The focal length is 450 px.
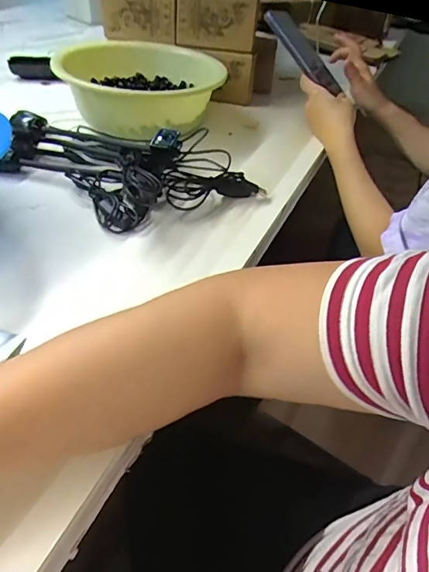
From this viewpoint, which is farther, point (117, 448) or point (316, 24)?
point (316, 24)

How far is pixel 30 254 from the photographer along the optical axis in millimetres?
453

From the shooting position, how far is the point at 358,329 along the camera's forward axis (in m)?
0.228

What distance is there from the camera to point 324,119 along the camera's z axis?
2.112ft

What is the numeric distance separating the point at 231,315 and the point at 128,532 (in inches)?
24.22

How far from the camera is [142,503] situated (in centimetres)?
73.2

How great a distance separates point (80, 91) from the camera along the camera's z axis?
595mm

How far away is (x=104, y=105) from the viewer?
578 mm

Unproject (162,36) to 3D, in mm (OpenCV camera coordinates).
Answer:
(-84, -399, 723)

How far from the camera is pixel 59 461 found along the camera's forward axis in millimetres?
258

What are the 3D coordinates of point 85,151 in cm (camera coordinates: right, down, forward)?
(-15.7, -16.3, 54.8)

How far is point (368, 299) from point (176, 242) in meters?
0.264

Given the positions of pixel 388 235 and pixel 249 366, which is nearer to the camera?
pixel 249 366

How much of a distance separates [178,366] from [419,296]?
0.440 feet

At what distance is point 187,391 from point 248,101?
653mm

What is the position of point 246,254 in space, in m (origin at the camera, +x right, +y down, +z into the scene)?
(0.033, -0.032, 0.462)

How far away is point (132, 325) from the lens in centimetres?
26.5

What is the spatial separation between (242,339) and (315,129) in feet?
1.692

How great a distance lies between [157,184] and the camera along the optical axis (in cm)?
45.5

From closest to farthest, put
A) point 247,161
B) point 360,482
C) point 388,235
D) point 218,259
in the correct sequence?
point 218,259
point 388,235
point 360,482
point 247,161

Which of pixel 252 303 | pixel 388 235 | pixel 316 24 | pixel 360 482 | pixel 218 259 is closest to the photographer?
pixel 252 303

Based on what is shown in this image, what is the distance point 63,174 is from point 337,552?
0.479 m

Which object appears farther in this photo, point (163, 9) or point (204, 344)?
point (163, 9)
